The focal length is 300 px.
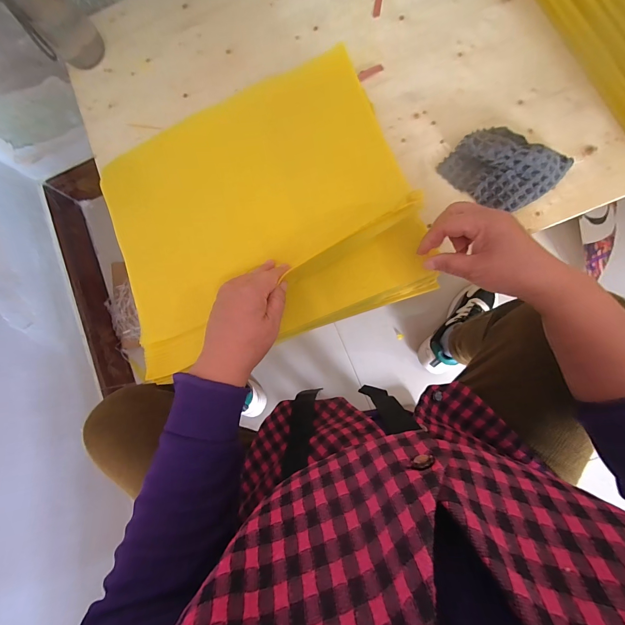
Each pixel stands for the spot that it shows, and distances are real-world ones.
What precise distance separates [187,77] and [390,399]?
59.6cm

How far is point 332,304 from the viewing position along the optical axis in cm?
35.7

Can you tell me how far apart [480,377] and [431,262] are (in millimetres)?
194

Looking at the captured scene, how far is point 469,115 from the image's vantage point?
0.425m

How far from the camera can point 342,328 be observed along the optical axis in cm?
81.1

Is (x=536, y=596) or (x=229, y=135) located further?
(x=229, y=135)

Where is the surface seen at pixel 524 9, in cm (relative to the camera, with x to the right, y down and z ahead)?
(30.0, -42.8, 44.0)

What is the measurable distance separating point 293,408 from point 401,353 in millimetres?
467

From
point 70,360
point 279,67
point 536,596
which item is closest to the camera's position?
point 536,596

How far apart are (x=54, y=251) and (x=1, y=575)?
70.3cm

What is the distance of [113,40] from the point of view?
0.520m

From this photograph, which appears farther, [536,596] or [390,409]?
[390,409]

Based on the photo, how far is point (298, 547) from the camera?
175 mm

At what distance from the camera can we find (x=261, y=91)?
37.3 cm

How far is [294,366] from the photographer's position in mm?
826

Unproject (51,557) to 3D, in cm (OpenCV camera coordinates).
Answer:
(-44.0, 41.3, 48.9)

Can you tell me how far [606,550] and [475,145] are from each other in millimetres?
413

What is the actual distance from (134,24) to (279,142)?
40.4 cm

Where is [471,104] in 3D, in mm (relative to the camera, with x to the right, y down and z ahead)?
(220, -287, 426)

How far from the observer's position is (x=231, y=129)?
1.230 feet

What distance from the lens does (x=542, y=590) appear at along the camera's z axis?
14.1cm

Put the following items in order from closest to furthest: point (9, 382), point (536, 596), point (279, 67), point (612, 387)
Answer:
point (536, 596) → point (612, 387) → point (279, 67) → point (9, 382)

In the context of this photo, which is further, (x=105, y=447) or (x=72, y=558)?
(x=72, y=558)
